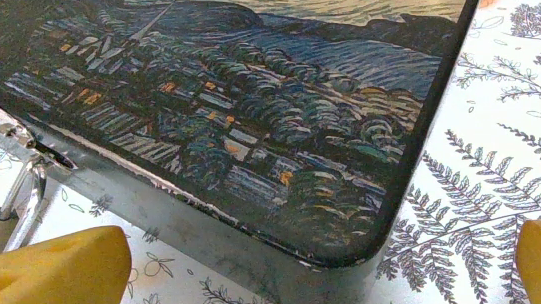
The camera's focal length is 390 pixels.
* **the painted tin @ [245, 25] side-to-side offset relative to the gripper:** 2.7 centimetres left
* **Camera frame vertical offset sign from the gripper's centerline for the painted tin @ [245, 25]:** up
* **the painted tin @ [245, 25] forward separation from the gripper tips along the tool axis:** 6.8 centimetres
